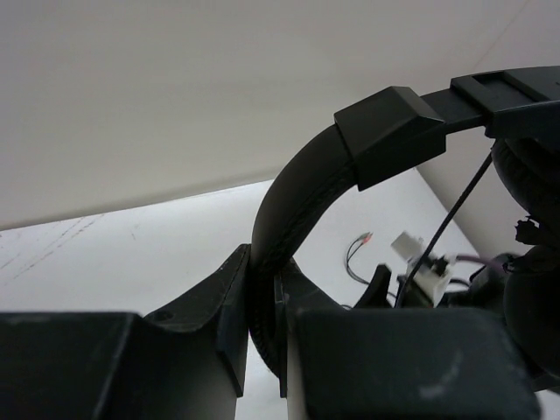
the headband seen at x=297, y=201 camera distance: 3.9 inches
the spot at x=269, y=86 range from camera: 24.1 inches
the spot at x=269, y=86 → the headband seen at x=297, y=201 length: 22.1 inches
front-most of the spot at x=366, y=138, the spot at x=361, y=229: The spot at x=366, y=138
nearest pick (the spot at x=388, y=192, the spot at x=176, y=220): The spot at x=176, y=220
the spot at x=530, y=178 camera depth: 4.6 inches
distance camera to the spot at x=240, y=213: 30.6 inches
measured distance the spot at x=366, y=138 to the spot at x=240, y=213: 27.5 inches
